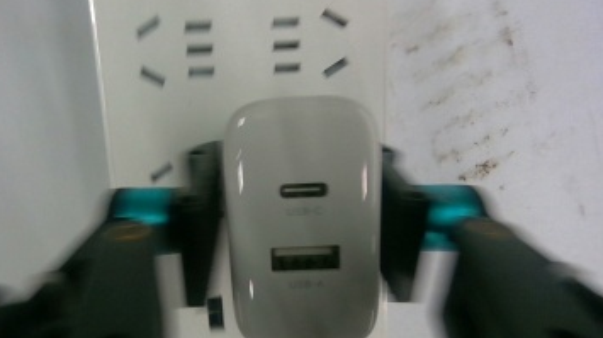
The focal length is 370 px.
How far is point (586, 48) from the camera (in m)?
0.137
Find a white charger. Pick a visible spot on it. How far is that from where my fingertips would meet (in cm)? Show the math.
Where the fingertips would meet: at (286, 213), depth ≈ 11.2 cm
White charger: at (301, 153), depth ≈ 8.2 cm
Ahead = object depth - fingertip depth = 8.2 - 11.2 = -3.0 cm
Right of the fingertips ≈ 0.1 cm
Down from the fingertips ≈ -1.5 cm
Straight-line distance = √(ahead² + right² + down²) = √((-3.0)² + 0.1² + (-1.5)²) = 3.4 cm
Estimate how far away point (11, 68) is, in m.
0.133
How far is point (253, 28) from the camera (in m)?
0.105
